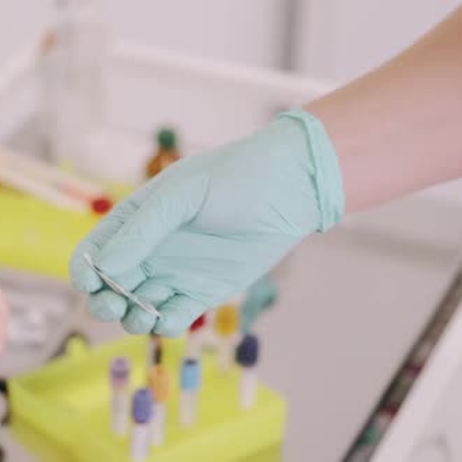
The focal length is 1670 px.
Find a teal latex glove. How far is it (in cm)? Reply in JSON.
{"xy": [212, 224], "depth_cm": 111.1}
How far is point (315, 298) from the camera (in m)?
1.438
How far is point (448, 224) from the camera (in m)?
1.513
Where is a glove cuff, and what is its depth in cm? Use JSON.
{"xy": [322, 167], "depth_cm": 111.2}
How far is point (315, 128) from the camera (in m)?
1.113
